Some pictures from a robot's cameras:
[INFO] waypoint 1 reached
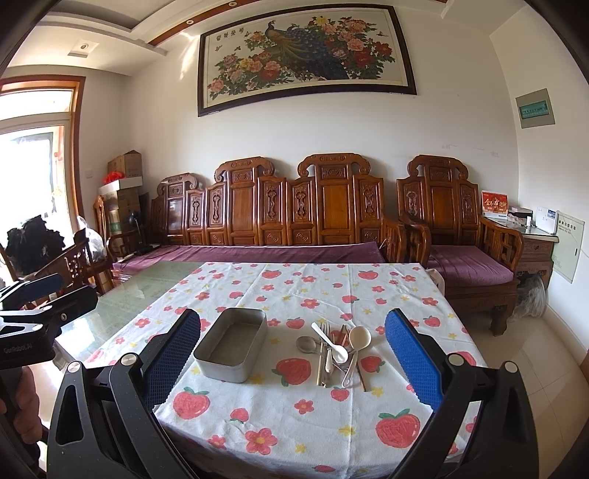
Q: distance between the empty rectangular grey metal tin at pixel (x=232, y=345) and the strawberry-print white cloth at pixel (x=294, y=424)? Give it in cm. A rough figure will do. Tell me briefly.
Roughly 27 cm in a straight line.

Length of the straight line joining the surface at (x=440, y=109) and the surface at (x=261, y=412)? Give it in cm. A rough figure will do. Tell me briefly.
202 cm or so.

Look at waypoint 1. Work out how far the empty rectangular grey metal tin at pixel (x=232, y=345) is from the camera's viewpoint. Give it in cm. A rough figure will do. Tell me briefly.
I'd estimate 51 cm.

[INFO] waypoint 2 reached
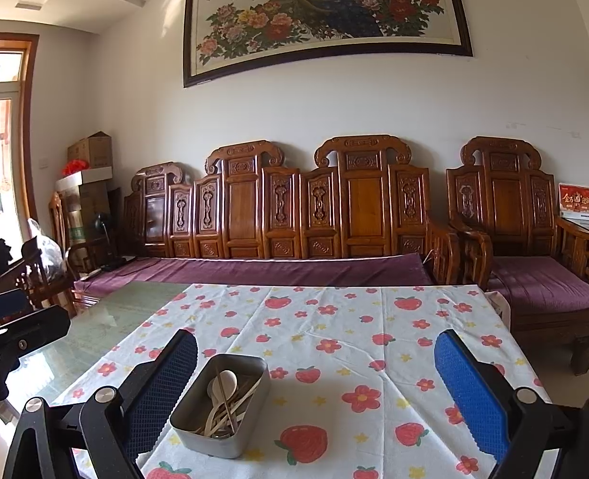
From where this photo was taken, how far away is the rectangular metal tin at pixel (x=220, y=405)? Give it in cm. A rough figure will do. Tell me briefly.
Around 44 cm.

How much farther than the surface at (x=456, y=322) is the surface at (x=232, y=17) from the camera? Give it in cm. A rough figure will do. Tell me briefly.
By about 86 cm.

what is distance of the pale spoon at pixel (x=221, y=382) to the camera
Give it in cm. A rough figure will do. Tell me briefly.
Its depth is about 49 cm.

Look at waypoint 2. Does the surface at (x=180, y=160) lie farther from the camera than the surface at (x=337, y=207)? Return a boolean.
true

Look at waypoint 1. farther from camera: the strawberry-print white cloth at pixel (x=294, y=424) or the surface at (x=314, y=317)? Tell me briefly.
The surface at (x=314, y=317) is further away.

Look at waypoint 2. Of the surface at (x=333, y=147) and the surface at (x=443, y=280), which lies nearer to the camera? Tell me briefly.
The surface at (x=443, y=280) is nearer the lens.

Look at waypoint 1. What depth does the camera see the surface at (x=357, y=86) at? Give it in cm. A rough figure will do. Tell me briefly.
Roughly 132 cm from the viewpoint.

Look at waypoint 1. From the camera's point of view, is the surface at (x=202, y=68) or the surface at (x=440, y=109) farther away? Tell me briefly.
I think the surface at (x=202, y=68).

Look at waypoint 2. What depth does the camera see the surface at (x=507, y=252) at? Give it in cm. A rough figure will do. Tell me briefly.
I'd say 127 cm.

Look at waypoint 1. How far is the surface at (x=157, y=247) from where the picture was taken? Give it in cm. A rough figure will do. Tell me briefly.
184 cm or so.

